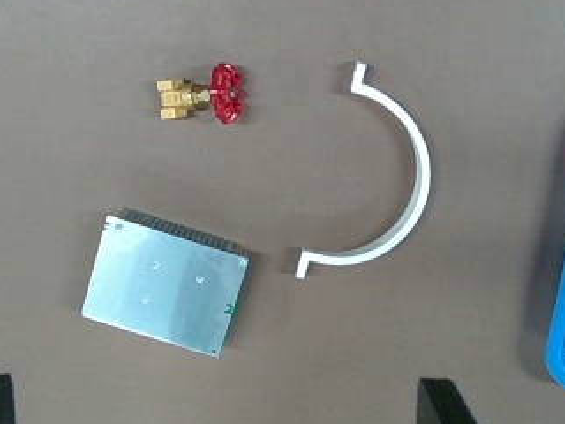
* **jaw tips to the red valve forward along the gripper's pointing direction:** 16.4 inches.
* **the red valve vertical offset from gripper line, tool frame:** Up 3.0 inches.
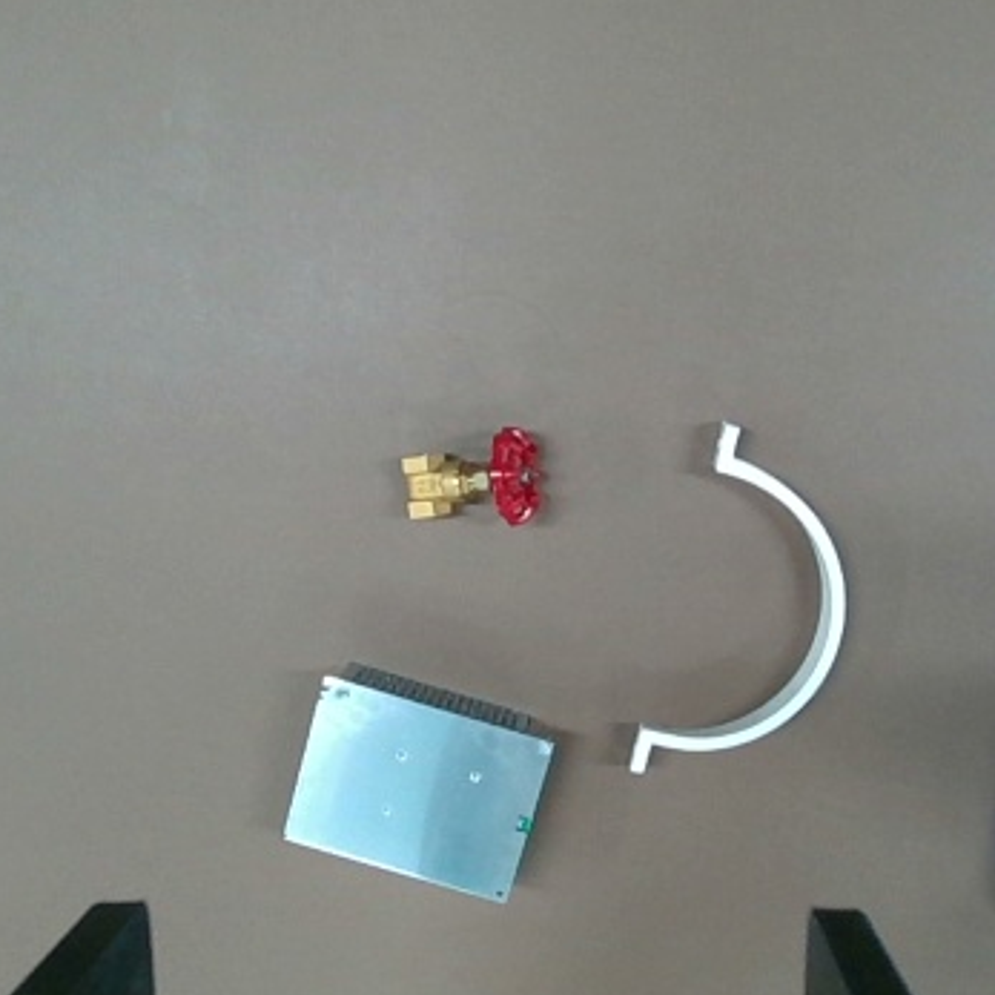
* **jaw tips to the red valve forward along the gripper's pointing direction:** 16.5 inches.
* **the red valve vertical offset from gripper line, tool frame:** Up 2.6 inches.
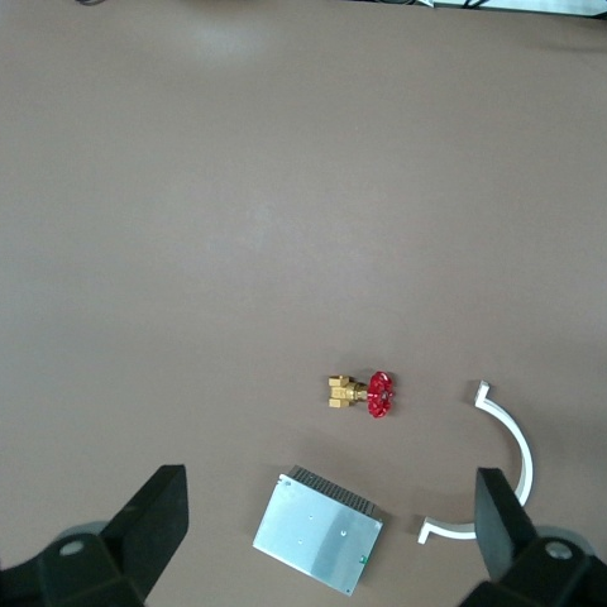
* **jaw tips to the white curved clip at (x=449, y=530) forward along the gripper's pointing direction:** 14.6 inches.
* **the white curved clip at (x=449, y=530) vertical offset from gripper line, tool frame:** Down 8.8 inches.
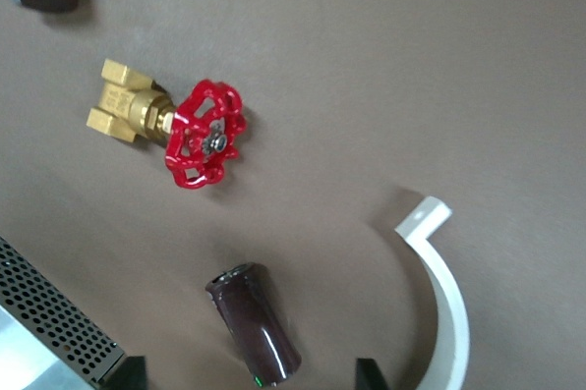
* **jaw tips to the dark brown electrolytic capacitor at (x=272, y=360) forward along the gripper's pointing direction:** 1.4 inches.
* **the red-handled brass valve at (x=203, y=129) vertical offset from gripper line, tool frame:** Up 4.2 inches.
